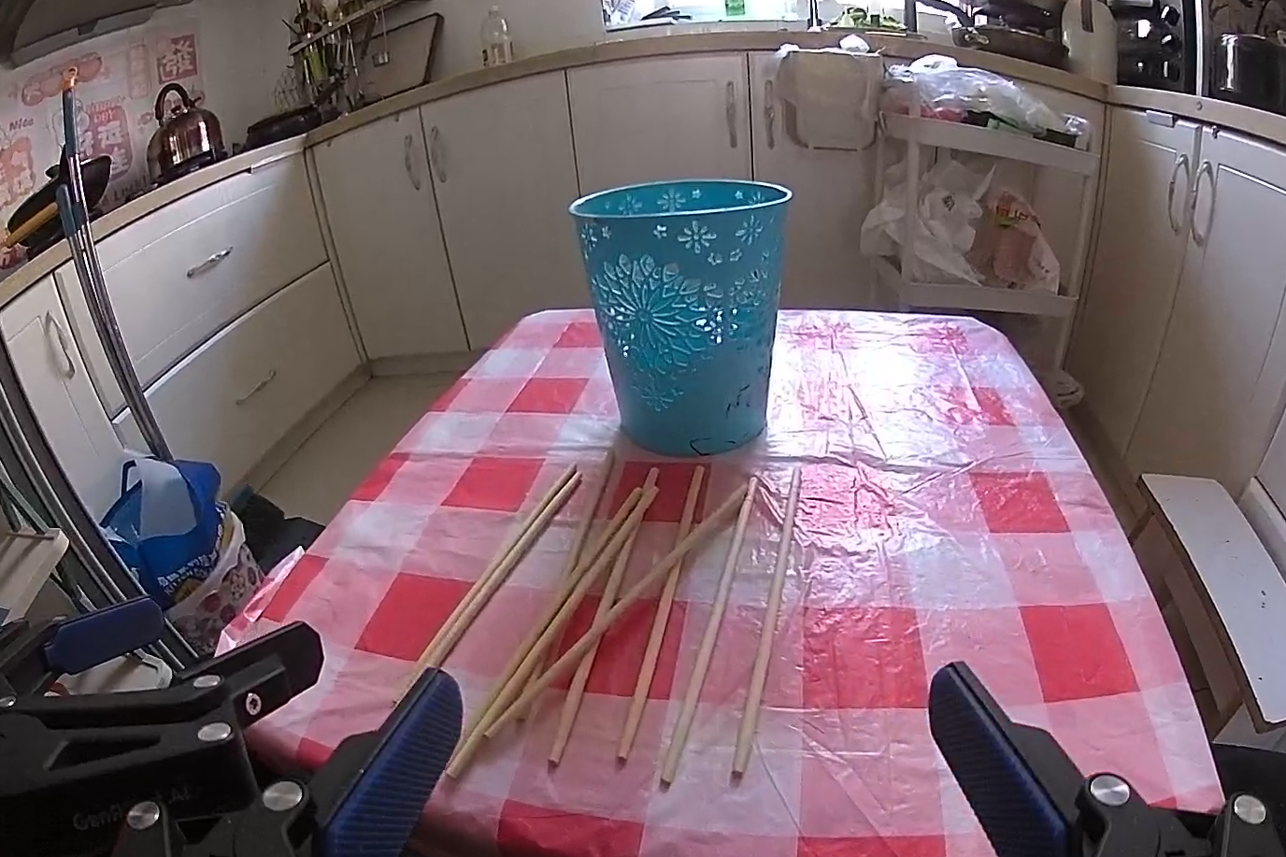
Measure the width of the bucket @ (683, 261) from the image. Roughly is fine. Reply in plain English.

Around 106 mm across.

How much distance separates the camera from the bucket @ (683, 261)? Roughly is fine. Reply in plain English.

Its depth is about 277 mm.

